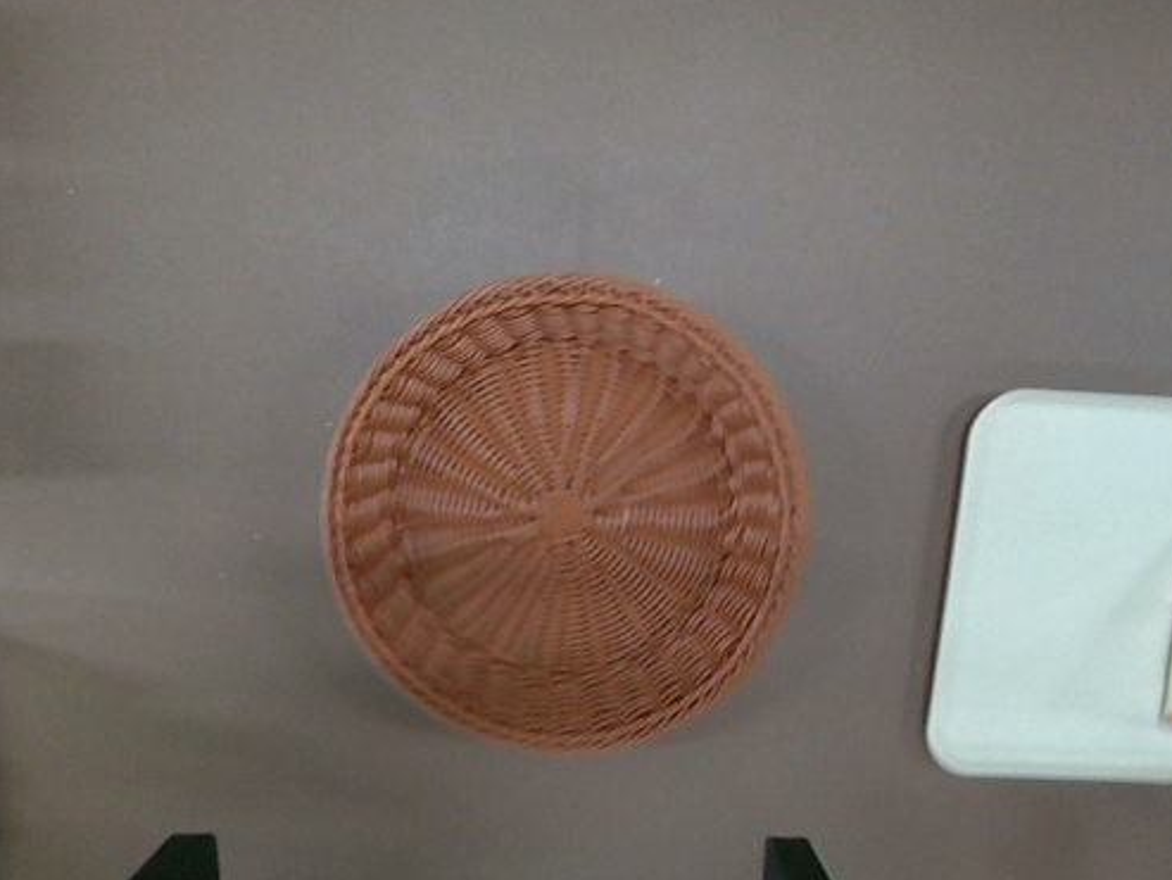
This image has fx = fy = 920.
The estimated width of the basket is 11.3 inches.
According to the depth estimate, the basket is 23.4 inches from the camera.
